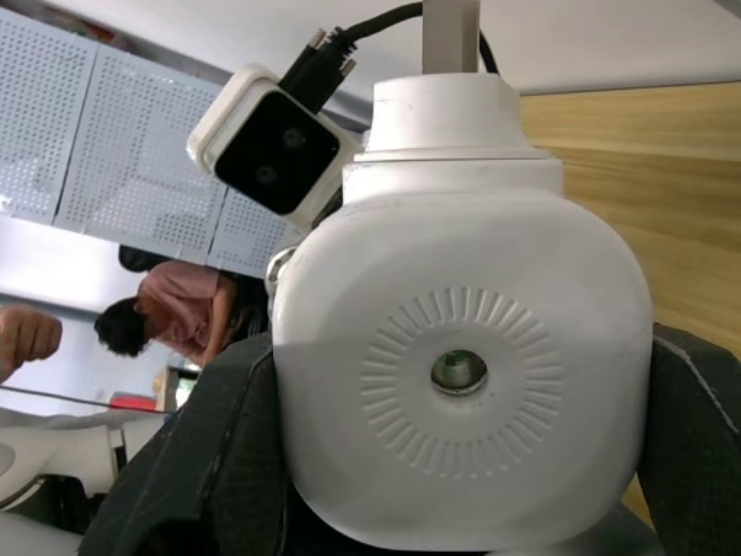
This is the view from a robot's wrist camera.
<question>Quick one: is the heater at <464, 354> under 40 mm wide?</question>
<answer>No</answer>
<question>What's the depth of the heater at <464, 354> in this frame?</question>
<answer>3.4 in</answer>
